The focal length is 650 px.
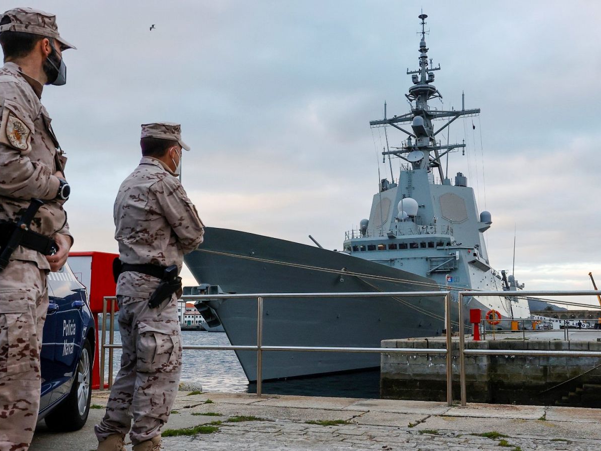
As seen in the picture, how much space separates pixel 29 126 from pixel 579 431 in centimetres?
345

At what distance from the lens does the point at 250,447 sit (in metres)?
3.37

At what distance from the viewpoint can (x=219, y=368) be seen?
83.5ft

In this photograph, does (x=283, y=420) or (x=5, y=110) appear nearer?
(x=5, y=110)

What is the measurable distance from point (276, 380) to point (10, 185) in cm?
1389

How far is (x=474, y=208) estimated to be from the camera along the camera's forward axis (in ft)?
78.3

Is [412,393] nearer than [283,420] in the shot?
No

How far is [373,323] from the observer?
16.4 metres

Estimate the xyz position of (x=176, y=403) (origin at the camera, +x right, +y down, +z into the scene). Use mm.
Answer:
(-991, 1419, 5178)

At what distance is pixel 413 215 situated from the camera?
21.6 metres

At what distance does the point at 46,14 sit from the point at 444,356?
12.7 metres

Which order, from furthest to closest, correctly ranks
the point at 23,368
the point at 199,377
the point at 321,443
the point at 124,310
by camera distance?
the point at 199,377 → the point at 321,443 → the point at 124,310 → the point at 23,368

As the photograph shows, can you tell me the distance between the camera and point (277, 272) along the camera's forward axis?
15.0 meters

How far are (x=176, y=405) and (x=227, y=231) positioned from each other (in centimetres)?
931

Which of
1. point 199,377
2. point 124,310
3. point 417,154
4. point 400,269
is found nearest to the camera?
point 124,310

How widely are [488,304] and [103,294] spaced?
1731cm

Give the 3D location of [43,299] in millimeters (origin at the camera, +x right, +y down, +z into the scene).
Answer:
(-812, 235, 2062)

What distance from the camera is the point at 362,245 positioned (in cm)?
2113

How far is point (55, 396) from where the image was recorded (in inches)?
128

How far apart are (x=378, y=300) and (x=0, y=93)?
1493cm

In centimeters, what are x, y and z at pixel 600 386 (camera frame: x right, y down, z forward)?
(661, 353, 1411)

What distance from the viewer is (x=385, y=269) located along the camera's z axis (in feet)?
53.9
